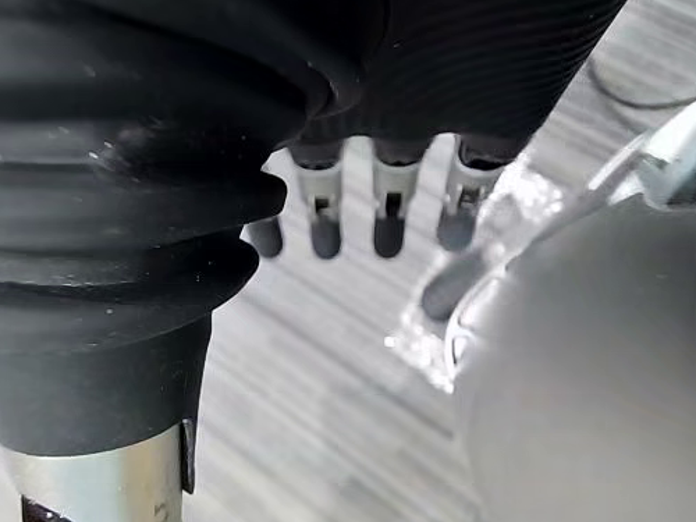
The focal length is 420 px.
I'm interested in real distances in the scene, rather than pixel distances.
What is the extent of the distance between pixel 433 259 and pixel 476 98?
1.611 ft

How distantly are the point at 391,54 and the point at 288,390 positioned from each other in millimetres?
554

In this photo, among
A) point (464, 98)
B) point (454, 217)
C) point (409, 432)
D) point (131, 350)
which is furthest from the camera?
point (409, 432)

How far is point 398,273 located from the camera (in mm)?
581

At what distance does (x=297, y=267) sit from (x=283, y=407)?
20.0 cm

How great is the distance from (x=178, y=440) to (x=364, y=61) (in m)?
0.077

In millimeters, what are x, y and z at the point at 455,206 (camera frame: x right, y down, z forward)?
(40, -20, 162)

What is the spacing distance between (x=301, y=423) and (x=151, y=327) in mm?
561

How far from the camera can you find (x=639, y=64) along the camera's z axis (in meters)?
0.575

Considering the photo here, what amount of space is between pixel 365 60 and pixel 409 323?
519 millimetres

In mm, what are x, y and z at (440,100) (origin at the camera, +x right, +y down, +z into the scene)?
(20, -35, 97)

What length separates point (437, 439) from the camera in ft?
1.814

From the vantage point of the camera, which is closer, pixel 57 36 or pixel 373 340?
pixel 57 36

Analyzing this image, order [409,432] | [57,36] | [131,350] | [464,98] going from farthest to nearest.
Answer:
[409,432], [464,98], [131,350], [57,36]

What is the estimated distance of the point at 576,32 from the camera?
8.3 centimetres

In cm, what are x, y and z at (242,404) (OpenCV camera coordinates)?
(-15.2, 20.8, 58.7)

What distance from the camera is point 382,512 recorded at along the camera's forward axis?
1.811 feet

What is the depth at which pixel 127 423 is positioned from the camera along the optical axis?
6.8 cm

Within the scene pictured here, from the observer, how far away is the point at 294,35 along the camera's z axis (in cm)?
5.2

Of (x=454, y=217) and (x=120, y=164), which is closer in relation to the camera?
(x=120, y=164)

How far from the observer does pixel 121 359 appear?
2.49 inches

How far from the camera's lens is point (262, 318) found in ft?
1.951
